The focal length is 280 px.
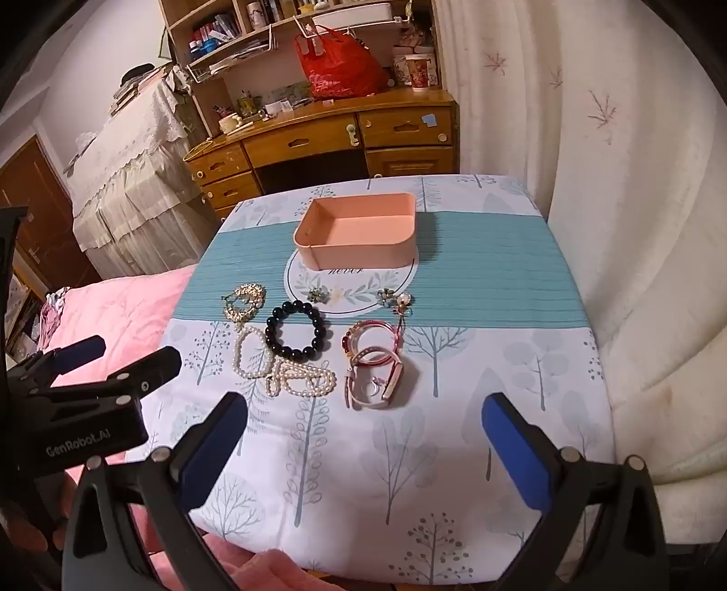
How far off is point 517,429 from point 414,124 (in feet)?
3.373

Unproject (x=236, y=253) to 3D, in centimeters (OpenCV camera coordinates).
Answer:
(-24.5, -8.4, 49.6)

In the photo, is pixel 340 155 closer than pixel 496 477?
No

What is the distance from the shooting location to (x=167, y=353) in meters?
0.127

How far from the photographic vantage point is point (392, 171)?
102.3 centimetres

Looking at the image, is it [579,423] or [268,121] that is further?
[268,121]

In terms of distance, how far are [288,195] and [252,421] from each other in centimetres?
49.2

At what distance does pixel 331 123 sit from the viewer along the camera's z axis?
0.893 m

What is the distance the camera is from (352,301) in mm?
368

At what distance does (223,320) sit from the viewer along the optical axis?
393mm

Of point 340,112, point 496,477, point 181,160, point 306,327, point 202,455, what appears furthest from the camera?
point 181,160

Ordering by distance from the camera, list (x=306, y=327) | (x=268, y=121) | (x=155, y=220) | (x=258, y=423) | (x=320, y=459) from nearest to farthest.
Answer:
(x=320, y=459) < (x=258, y=423) < (x=306, y=327) < (x=268, y=121) < (x=155, y=220)

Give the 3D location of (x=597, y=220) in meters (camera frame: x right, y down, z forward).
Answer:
(0.286, -0.098, 0.245)

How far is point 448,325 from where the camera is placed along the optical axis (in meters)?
0.317

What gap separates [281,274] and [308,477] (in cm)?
29.9

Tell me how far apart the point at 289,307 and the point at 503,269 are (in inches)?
11.81

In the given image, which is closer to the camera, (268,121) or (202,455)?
(202,455)

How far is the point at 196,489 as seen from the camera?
0.193 feet

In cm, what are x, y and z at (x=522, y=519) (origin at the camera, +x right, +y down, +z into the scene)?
(15.1, 20.8, 16.6)

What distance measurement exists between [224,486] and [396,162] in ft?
3.575

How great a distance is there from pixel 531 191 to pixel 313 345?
49.7cm

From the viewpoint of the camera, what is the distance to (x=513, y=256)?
14.38 inches

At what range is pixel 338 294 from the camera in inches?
14.94
